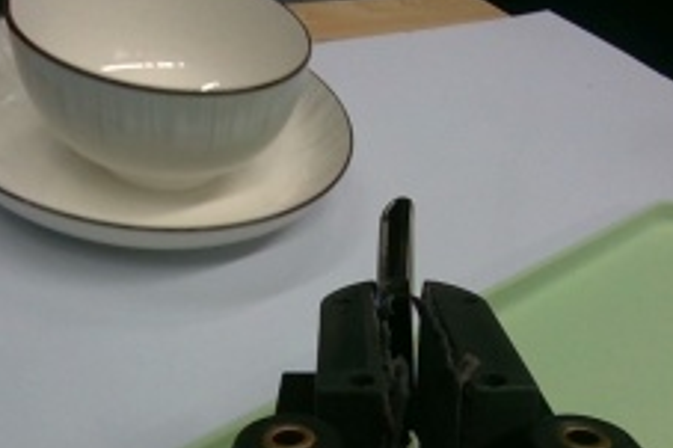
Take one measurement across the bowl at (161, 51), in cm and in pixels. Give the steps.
Physical size: about 10.2 cm
Edge pixels: (22, 75), (306, 75)
Apparent size = 306 - 22 = 284 px
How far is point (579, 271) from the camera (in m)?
0.32
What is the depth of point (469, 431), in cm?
7.8
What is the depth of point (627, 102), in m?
0.50
